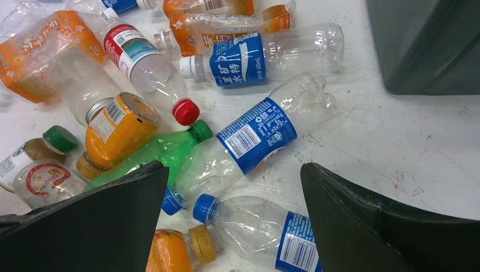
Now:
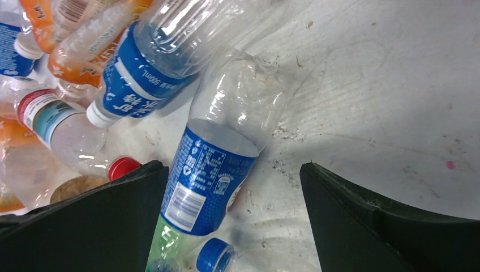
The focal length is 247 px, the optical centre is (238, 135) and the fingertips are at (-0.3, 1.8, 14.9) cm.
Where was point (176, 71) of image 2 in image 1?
[270, 70]
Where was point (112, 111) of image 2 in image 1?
[212, 68]
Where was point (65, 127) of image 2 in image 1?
[154, 59]
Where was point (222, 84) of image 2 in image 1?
[299, 88]
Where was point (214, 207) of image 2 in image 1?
[261, 151]
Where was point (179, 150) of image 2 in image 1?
[255, 108]
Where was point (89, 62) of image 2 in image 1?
[202, 34]
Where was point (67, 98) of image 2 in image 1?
[158, 44]
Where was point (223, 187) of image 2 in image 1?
[273, 141]
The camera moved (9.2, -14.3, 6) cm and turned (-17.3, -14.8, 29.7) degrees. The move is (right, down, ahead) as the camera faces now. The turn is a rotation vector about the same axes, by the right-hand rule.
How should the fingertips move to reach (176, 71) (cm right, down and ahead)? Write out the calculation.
Match in image 1: (270, 70)
Lens distortion: small
Corrected for the turn = (270, 70) rotated by (17.3, 14.8, -29.7) degrees = (279, -51)
Parallax in y = -51 − 71 = -122 px
Pixels from centre = -51 − 135 = -186 px
Depth = (focal length × move down − pixels from centre × move ahead) / parallax = (247 × (-14.3) − (-186) × 6) / (-122) = (-3532.1 − (-1116)) / (-122) = -2416.1 / (-122) = 19.8 cm
Right of the camera = (x − centre x) × depth / focal length = (176 − 238) × 19.8 / 247 = -5.0 cm
Down from the camera = (y − centre y) × depth / focal length = (71 − 135) × 19.8 / 247 = -5.1 cm
Offset = (right, down, depth) − fingertips = (-5.0, -5.1, 19.8) − (-0.3, 1.8, 14.9) = (-4.7, -6.9, 4.9) cm
Between the fingers? no
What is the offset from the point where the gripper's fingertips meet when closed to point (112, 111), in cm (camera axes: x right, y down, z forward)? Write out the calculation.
Match in image 1: (212, 68)
Lens distortion: small
Corrected for the turn = (212, 68) rotated by (17.3, 14.8, -29.7) degrees = (220, -9)
Parallax in y = -9 − 111 = -120 px
Pixels from centre = -9 − 135 = -144 px
Depth = (focal length × move down − pixels from centre × move ahead) / parallax = (247 × (-14.3) − (-144) × 6) / (-120) = (-3532.1 − (-864)) / (-120) = -2668.1 / (-120) = 22.2 cm
Right of the camera = (x − centre x) × depth / focal length = (112 − 238) × 22.2 / 247 = -11.3 cm
Down from the camera = (y − centre y) × depth / focal length = (111 − 135) × 22.2 / 247 = -2.2 cm
Offset = (right, down, depth) − fingertips = (-11.3, -2.2, 22.2) − (-0.3, 1.8, 14.9) = (-11.0, -4.0, 7.3) cm
Between the fingers? no
